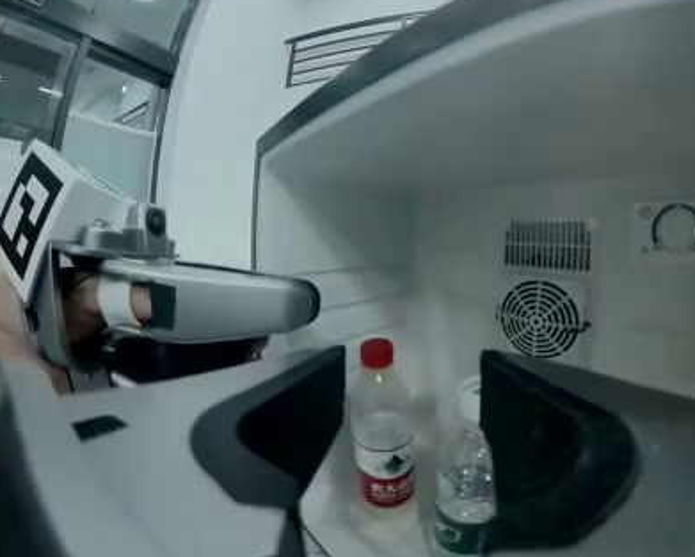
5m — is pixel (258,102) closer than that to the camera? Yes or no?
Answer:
yes
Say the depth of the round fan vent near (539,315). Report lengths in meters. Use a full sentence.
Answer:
The photo places the round fan vent near (539,315) at a depth of 0.22m.
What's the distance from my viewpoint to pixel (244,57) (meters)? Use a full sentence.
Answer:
From the lens, pixel (244,57) is about 2.42m away.
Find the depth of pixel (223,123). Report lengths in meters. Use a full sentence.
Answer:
The distance from the camera to pixel (223,123) comes out to 2.48m.
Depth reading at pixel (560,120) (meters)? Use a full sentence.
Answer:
Seen from the camera, pixel (560,120) lies at a depth of 0.08m.
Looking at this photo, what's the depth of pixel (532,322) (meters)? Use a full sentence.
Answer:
Along the camera's viewing axis, pixel (532,322) is 0.23m out.
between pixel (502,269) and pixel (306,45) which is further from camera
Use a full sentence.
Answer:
For pixel (502,269) versus pixel (306,45), the deeper object is pixel (306,45).
